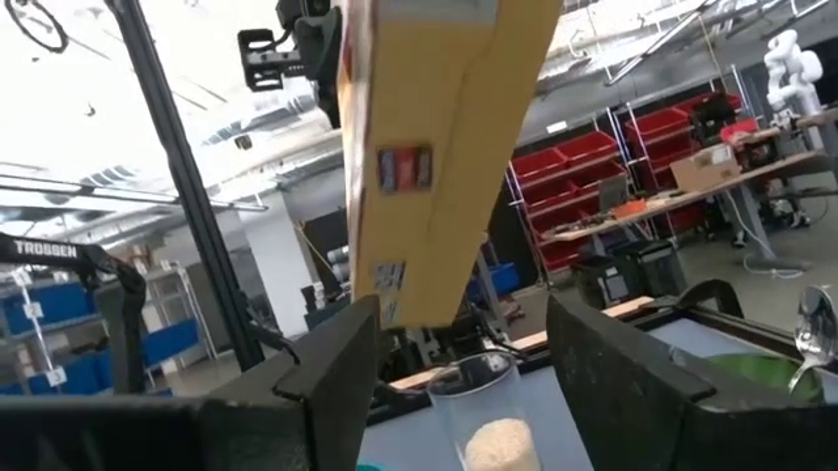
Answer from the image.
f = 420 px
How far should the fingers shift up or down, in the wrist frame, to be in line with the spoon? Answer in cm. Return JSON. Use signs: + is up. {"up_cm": -9.5}
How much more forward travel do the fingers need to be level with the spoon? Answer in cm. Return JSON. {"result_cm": 13.4}
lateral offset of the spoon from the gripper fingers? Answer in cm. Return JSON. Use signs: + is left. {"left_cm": -24.3}
